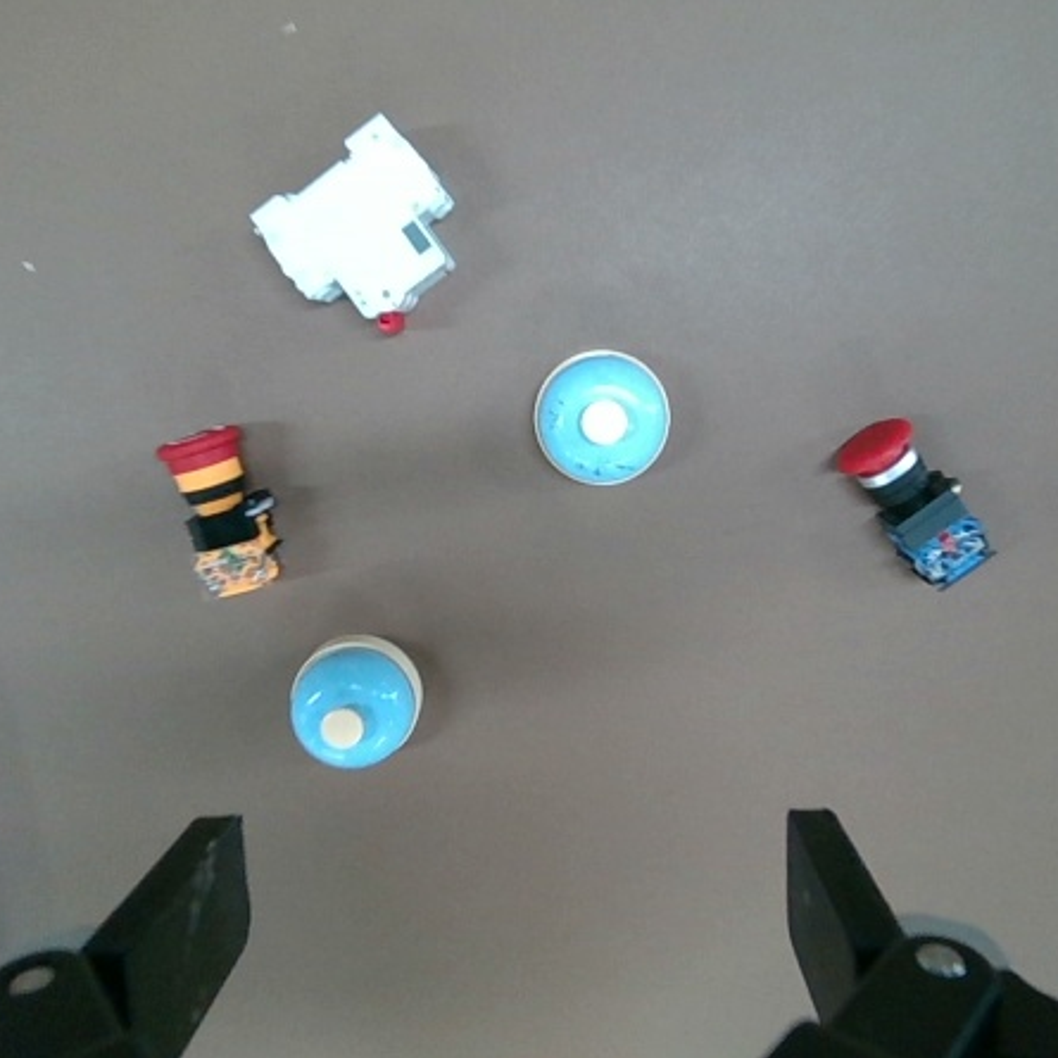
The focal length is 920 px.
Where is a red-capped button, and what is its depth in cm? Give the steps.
Position in the image: (873, 448)
Edges: (849, 475), (904, 419)
Apparent size = √((904 − 849)² + (475 − 419)²) = 78 px
Real size ≈ 3.7 cm
Depth = focal length × real size / apparent size = 920 × 3.7 / 78 = 43.6 cm
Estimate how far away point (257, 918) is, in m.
0.491
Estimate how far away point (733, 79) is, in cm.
41.8
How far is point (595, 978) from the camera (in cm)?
49.6
